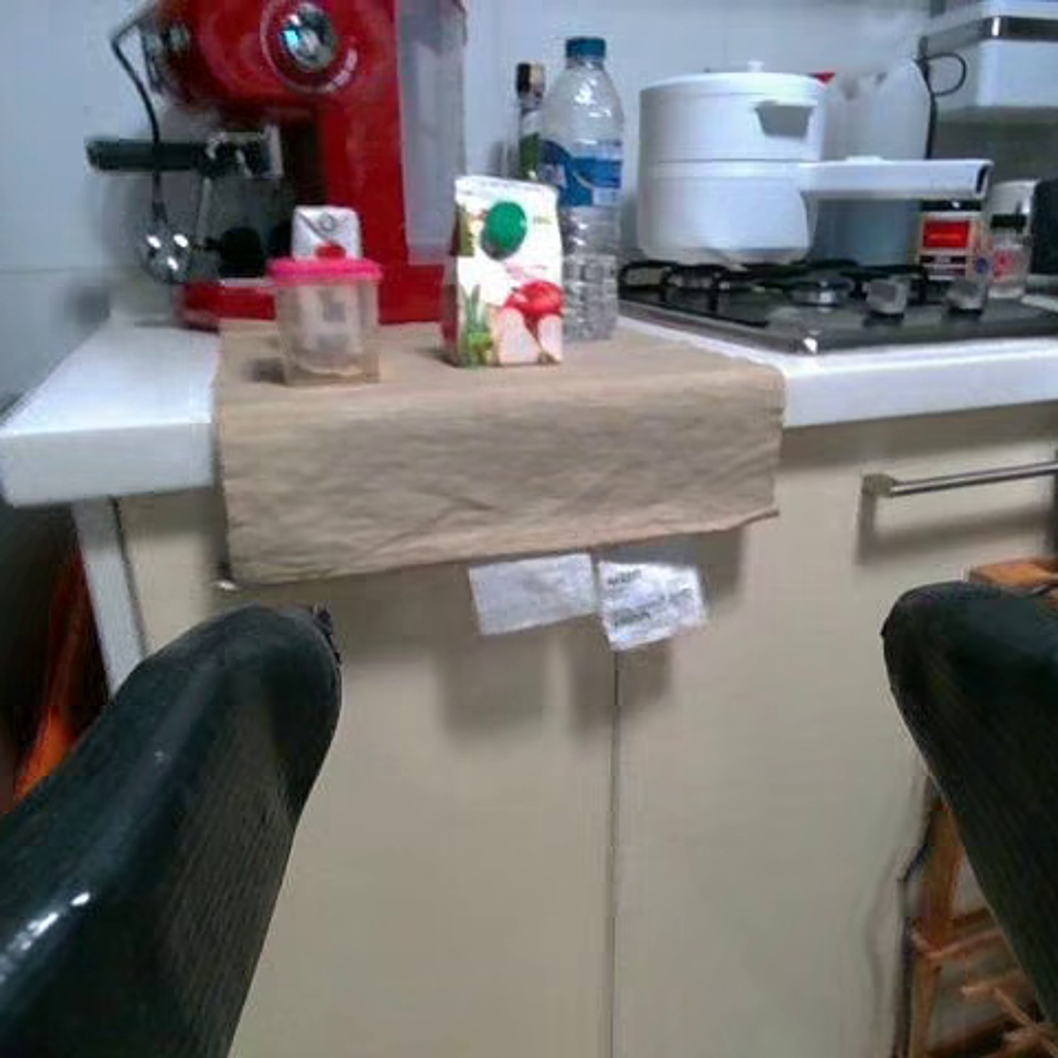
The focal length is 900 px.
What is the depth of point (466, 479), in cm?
47.2
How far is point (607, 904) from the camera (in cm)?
64.4
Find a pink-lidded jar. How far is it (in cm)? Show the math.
Pixel: (325, 320)
Edge pixels: (275, 318), (377, 315)
Size in the image = sqrt((377 - 275)^2 + (318 - 315)^2) = 102 px
Physical size: about 5.4 cm
Depth = focal length * physical size / size in the image = 900 * 5.4 / 102 = 47.6 cm
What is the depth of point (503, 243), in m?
0.53
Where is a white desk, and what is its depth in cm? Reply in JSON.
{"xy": [80, 430], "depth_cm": 41.6}
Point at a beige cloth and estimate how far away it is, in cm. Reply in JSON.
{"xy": [501, 441], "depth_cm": 47.5}
